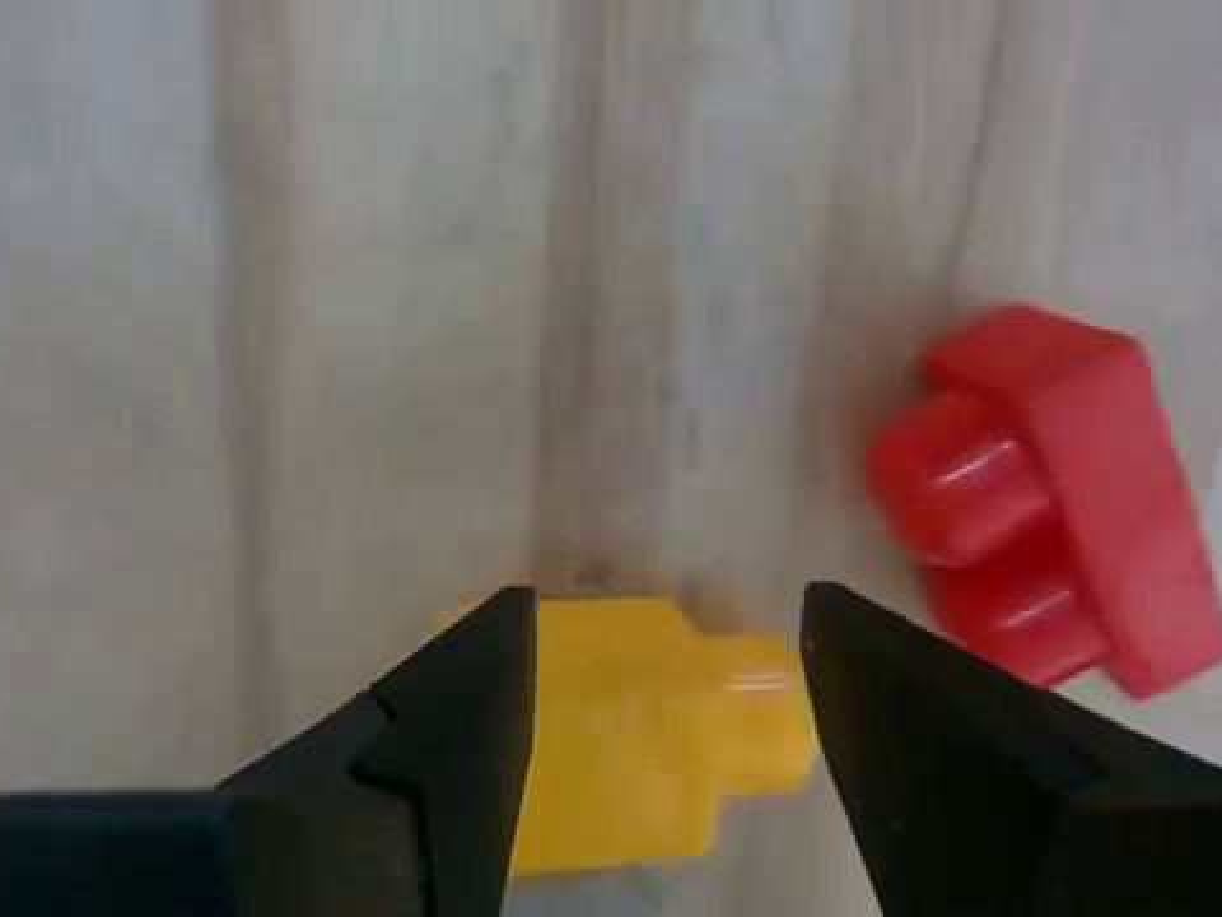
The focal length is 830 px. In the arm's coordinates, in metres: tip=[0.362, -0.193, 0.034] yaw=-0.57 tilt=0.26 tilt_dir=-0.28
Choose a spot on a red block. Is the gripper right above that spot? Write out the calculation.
Red block: pixel (1052, 510)
Spot straight below the gripper: (596, 524)
Error right in the image ≈ 0.063 m
Error up in the image ≈ 0.007 m
Image right, in the arm's axes = (cos(yaw), sin(yaw)) = (cos(-0.57), sin(-0.57)) = (0.842, -0.540)
Image up, in the arm's axes = (-sin(yaw), cos(yaw)) = (0.540, 0.842)
Move = error right * image right + error up * image up = 0.063 * (0.842, -0.540) + 0.007 * (0.540, 0.842) = (0.057, -0.028) m
Target = tip + move = (0.362, -0.193) + (0.057, -0.028) = (0.419, -0.221) m
Length of the move = sqrt(0.057^2 + (-0.028)^2) = 0.064 m
Lined up (within 0.02 m)? 0.064 >= 0.02, so no
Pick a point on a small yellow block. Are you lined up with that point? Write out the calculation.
Small yellow block: pixel (645, 739)
Spot straight below the gripper: (596, 524)
Error right in the image ≈ -0.001 m
Error up in the image ≈ -0.023 m
Image right, in the arm's axes = (cos(yaw), sin(yaw)) = (cos(-0.57), sin(-0.57)) = (0.842, -0.540)
Image up, in the arm's axes = (-sin(yaw), cos(yaw)) = (0.540, 0.842)
Move = error right * image right + error up * image up = -0.001 * (0.842, -0.540) + (-0.023) * (0.540, 0.842) = (-0.013, -0.019) m
Target = tip + move = (0.362, -0.193) + (-0.013, -0.019) = (0.349, -0.212) m
Length of the move = sqrt((-0.013)^2 + (-0.019)^2) = 0.023 m
Lined up (within 0.02 m)? 0.023 >= 0.02, so no
